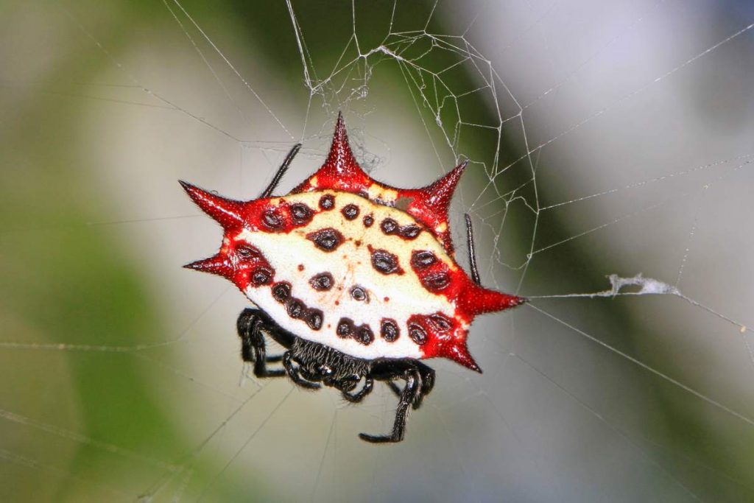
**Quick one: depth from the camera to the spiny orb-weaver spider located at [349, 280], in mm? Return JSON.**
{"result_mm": 25}

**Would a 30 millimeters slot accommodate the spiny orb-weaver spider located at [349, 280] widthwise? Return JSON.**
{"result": true}

